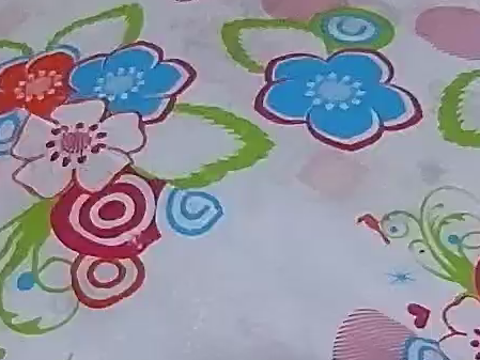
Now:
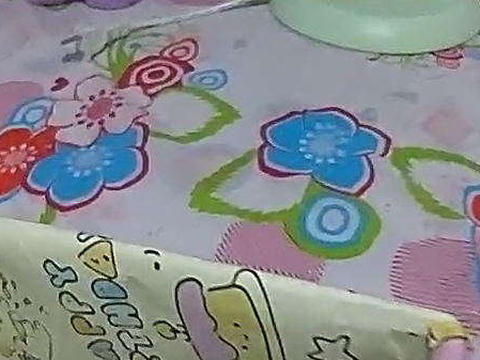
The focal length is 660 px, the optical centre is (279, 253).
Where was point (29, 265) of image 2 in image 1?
out of view
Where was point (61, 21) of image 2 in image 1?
out of view
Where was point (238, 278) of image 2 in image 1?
out of view
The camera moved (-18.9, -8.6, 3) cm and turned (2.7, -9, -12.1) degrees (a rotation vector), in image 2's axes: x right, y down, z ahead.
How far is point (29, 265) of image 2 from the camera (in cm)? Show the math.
Same point in image 1: out of view, so can't triangulate
Depth ~ 19.6 cm
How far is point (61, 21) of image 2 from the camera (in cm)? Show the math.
Same point in image 1: out of view, so can't triangulate
Depth ~ 50.4 cm
